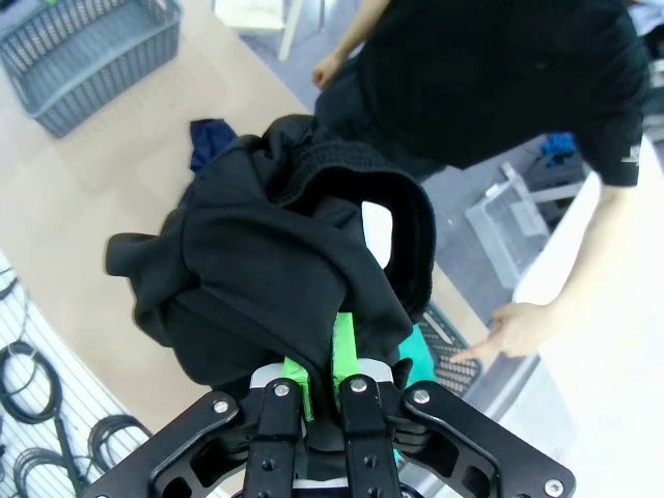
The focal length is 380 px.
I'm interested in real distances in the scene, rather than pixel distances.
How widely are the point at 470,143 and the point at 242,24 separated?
3.947 feet

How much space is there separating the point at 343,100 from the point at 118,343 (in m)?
0.695

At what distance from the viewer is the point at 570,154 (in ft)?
5.978

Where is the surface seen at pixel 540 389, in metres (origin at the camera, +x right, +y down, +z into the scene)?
(1.116, 0.708, 1.729)

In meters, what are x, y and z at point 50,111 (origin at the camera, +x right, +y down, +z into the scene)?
(-0.431, -0.223, 0.429)

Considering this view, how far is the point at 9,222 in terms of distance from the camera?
0.480 meters

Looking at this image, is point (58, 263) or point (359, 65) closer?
point (58, 263)

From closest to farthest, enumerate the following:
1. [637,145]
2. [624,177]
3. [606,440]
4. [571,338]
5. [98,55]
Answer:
[637,145] < [624,177] < [98,55] < [571,338] < [606,440]

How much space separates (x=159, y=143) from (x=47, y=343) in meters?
0.471

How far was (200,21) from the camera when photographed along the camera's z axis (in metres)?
0.611

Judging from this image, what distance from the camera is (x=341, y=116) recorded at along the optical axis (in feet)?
2.788

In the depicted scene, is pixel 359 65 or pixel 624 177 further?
pixel 359 65

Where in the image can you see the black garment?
[281, 260]

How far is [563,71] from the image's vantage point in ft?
1.344

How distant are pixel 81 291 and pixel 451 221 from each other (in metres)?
1.665

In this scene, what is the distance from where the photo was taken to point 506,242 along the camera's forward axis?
75.79 inches

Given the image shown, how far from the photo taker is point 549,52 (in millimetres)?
404

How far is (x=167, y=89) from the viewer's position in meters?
0.587
